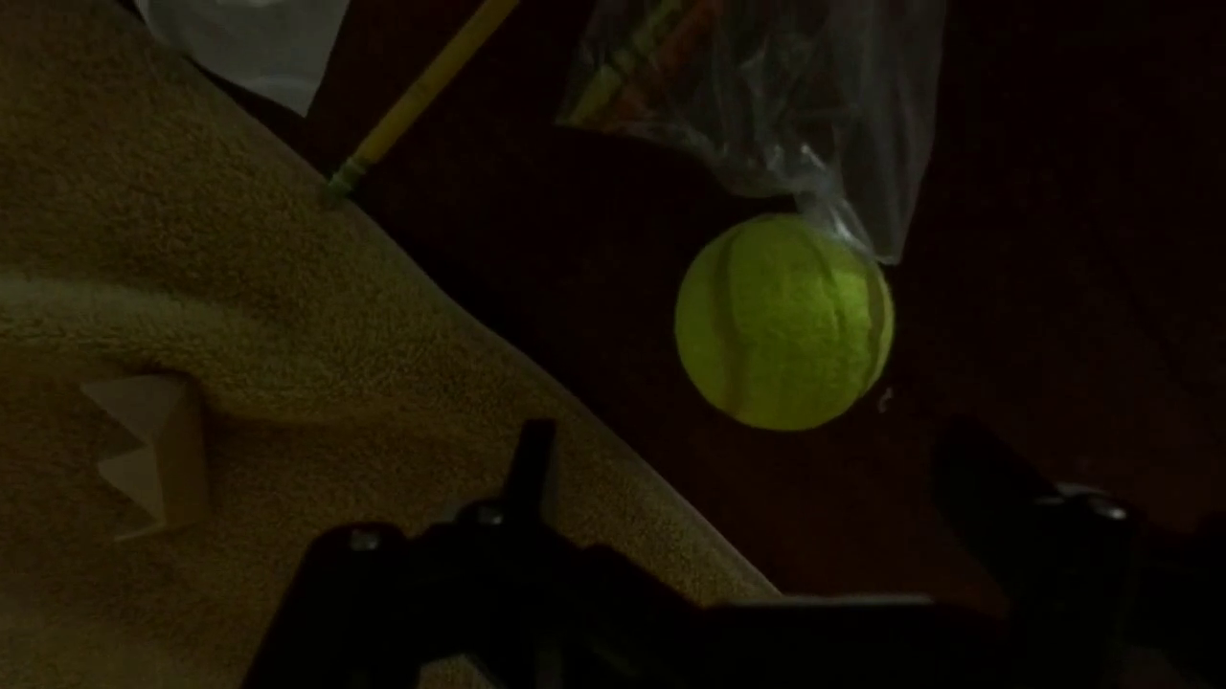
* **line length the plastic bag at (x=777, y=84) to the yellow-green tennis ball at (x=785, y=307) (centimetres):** 5.5
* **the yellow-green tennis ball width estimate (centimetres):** 6.0
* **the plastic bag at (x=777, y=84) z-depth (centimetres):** 16.6
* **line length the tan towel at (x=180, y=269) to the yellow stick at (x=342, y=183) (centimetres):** 5.8
